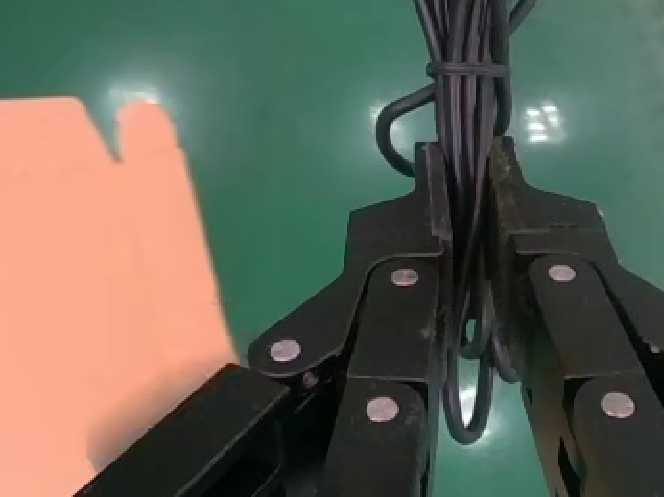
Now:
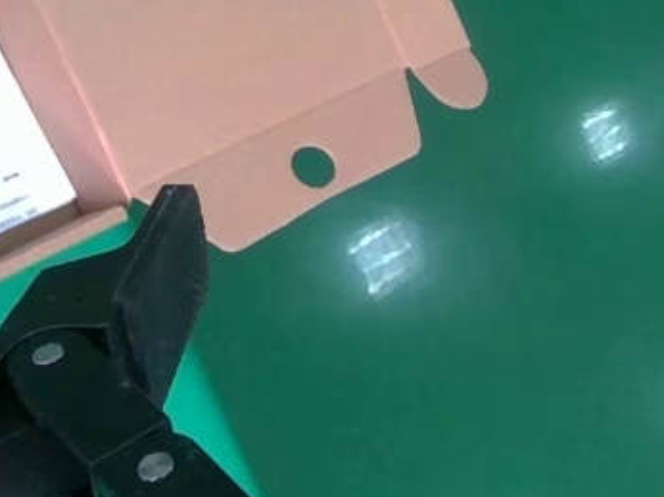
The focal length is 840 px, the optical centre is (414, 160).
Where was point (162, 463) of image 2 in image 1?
on the gripper
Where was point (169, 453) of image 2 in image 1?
on the gripper
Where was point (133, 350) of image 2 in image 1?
on the gripper
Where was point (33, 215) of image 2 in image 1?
out of view
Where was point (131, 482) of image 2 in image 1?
on the gripper
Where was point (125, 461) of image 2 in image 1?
on the gripper
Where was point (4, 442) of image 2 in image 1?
on the gripper
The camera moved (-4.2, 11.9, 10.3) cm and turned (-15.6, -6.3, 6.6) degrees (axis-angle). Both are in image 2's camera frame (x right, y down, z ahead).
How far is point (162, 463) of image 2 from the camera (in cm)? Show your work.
In image 1: it moves with the camera, so can't triangulate
Estimated depth ~ 8.2 cm
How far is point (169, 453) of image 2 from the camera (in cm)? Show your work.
In image 1: it moves with the camera, so can't triangulate
Estimated depth ~ 8.4 cm
